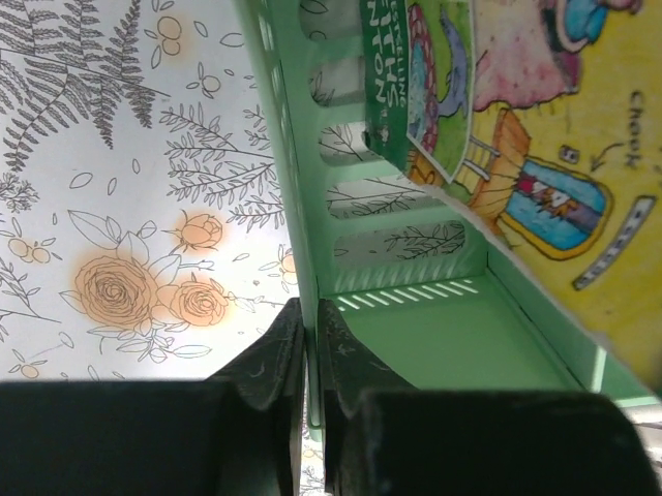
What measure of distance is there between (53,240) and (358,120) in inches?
5.94

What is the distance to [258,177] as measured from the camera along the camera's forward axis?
0.19 metres

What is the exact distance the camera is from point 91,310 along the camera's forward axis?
0.22 m

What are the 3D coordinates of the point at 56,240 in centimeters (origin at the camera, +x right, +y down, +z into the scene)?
(-12.9, -0.4, 20.3)

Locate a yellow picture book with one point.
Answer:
(602,155)

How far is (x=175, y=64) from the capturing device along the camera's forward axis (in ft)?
0.56

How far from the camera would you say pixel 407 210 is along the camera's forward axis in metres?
0.20

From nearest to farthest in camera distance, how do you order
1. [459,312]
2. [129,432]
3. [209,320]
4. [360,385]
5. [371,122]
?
[129,432] < [360,385] < [371,122] < [459,312] < [209,320]

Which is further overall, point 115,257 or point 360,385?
point 115,257

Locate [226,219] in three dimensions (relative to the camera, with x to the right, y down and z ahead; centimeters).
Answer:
(-4.8, -1.3, 20.1)

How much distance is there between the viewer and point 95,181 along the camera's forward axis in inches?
7.54

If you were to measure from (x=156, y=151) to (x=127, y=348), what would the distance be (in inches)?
4.32

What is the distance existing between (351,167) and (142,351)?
0.482ft

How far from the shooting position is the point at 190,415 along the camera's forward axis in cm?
3.2

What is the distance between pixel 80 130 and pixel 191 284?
0.08 m

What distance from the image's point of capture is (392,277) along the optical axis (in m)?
0.21

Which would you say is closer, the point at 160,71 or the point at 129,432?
the point at 129,432

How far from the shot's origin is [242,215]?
20.0 cm
